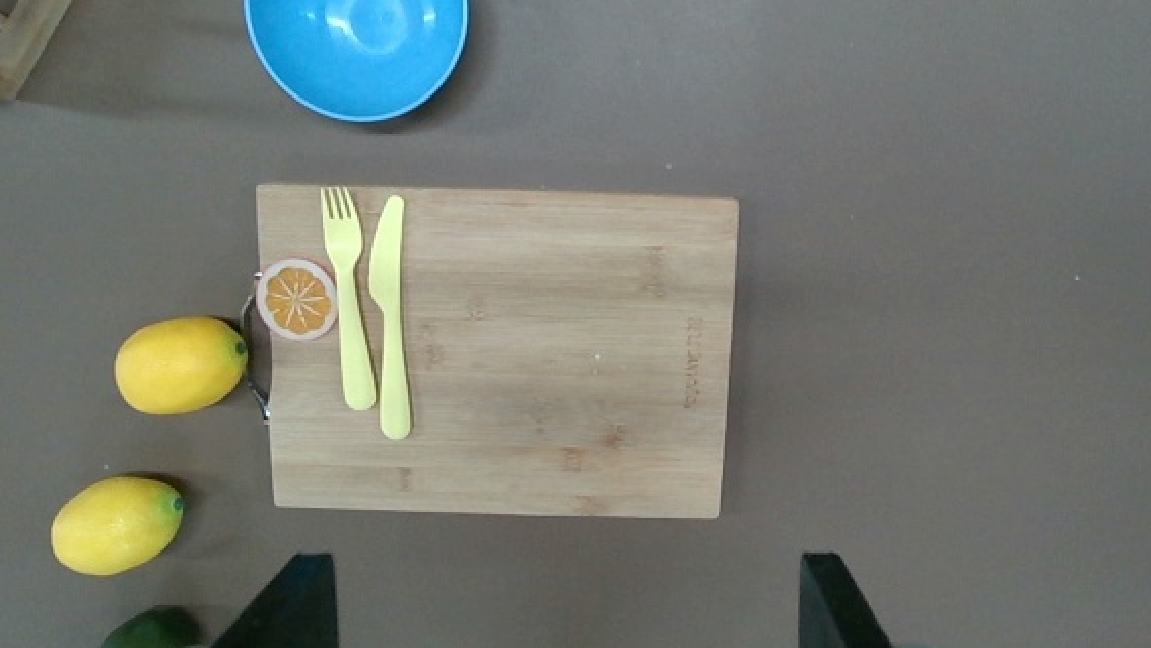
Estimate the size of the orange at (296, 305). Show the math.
True size: about 5.7 cm
Endpoints: (296, 258), (296, 340)
Size in the image = 340 - 258 = 82 px
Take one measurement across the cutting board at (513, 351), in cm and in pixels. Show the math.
True size: about 32.2 cm
Endpoints: (272, 345), (729, 358)
Size in the image = sqrt((729 - 272)^2 + (358 - 345)^2) = 457 px
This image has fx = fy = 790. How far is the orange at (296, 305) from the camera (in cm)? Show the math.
Depth = focal length * true size / size in the image = 790 * 5.7 / 82 = 54.9 cm
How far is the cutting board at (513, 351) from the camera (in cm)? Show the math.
Depth = focal length * true size / size in the image = 790 * 32.2 / 457 = 55.7 cm
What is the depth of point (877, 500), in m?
0.59
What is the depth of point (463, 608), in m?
0.60
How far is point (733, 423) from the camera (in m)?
0.58
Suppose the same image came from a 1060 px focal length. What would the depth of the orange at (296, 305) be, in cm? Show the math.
Depth = focal length * true size / size in the image = 1060 * 5.7 / 82 = 73.7 cm
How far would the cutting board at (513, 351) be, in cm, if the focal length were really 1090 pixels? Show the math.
Depth = focal length * true size / size in the image = 1090 * 32.2 / 457 = 76.8 cm
